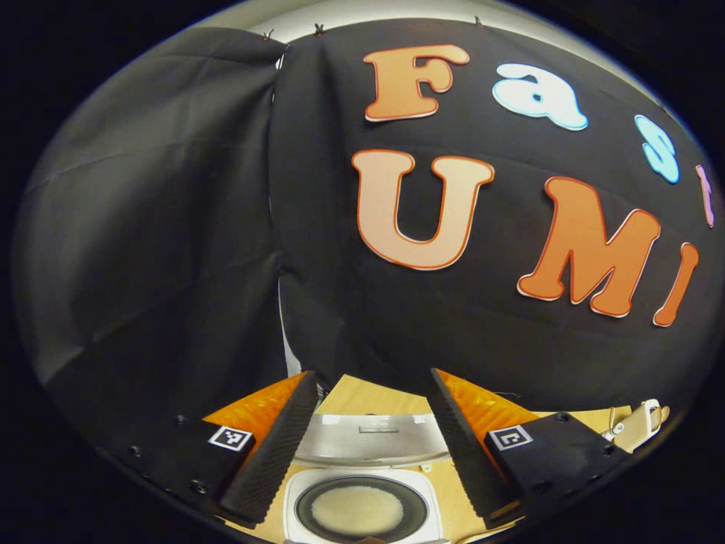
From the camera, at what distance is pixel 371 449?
0.13 meters

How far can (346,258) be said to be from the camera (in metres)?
0.78

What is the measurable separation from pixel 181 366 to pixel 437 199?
2.844 ft

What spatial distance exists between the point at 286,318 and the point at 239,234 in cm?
47.2

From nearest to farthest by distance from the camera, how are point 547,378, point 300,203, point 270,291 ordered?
point 547,378, point 300,203, point 270,291

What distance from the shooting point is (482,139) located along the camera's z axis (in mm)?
434

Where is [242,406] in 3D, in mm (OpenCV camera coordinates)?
(-60, 74, 90)

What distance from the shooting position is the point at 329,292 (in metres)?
0.87

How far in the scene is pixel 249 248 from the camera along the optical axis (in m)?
0.73

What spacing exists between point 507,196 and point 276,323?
94.1 centimetres

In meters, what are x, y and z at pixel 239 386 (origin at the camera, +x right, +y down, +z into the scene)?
(-0.476, 0.494, 0.745)

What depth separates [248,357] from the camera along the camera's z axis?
0.79 meters

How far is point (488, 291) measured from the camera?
531 mm

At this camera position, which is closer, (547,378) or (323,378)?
(547,378)

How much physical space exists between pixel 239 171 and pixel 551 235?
2.798ft

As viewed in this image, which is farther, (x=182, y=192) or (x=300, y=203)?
(x=300, y=203)

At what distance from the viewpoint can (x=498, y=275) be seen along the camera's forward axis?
1.672ft

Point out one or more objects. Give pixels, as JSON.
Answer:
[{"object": "rice cooker", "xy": [359, 499]}]
